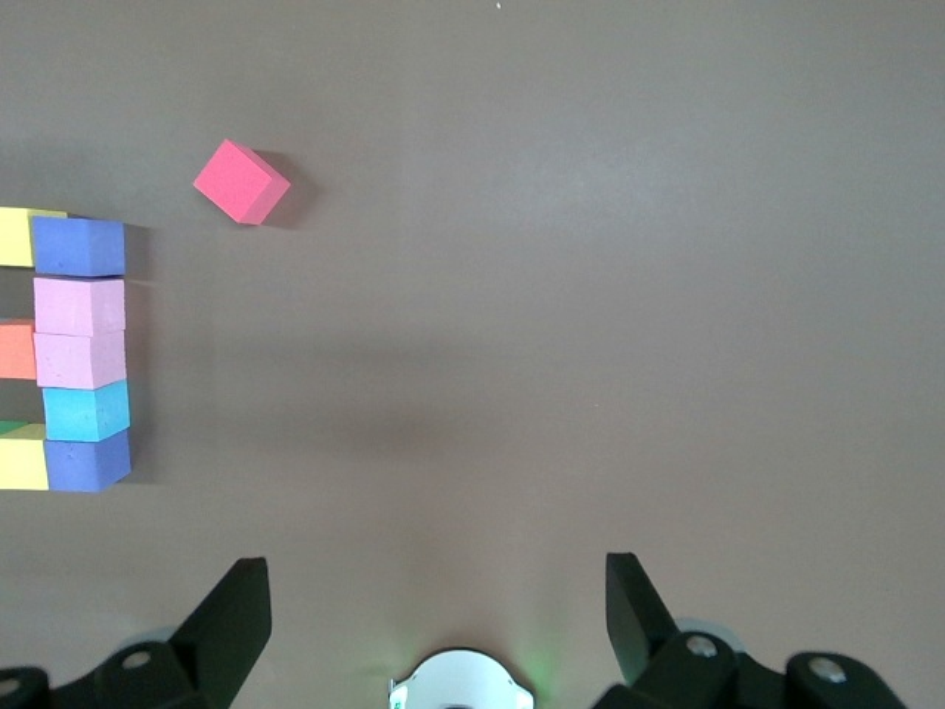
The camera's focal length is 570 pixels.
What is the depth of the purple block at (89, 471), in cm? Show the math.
True size ≈ 5.7 cm
Edge pixels: (86, 442), (92, 491)
Size in the image = sqrt((92 - 86)^2 + (491 - 442)^2) = 49 px
Depth = focal length * true size / size in the image = 570 * 5.7 / 49 = 66.3 cm
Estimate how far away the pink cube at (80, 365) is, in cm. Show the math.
True size ≈ 5.7 cm
Edge pixels: (79, 337), (81, 389)
Size in the image = sqrt((81 - 79)^2 + (389 - 337)^2) = 52 px
Depth = focal length * true size / size in the image = 570 * 5.7 / 52 = 62.5 cm
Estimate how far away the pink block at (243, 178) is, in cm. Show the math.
True size ≈ 6.6 cm
Edge pixels: (221, 208), (260, 158)
Size in the image = sqrt((260 - 221)^2 + (208 - 158)^2) = 63 px
Depth = focal length * true size / size in the image = 570 * 6.6 / 63 = 59.7 cm
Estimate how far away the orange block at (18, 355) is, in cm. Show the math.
True size ≈ 6.6 cm
Edge pixels: (18, 319), (18, 378)
Size in the image = 378 - 319 = 59 px
Depth = focal length * true size / size in the image = 570 * 6.6 / 59 = 63.8 cm
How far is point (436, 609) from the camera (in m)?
0.737
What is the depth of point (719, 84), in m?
0.613
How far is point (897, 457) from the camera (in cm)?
68.5
